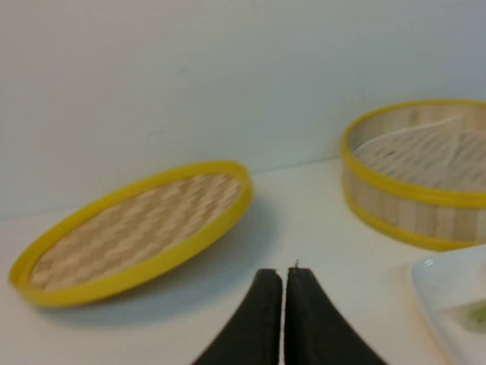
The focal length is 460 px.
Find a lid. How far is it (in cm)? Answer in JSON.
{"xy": [145, 228], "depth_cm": 48.2}
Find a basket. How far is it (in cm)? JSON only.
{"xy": [464, 168], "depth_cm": 55.0}
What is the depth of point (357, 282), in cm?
43.1
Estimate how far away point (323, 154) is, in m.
0.660
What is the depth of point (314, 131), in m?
0.638
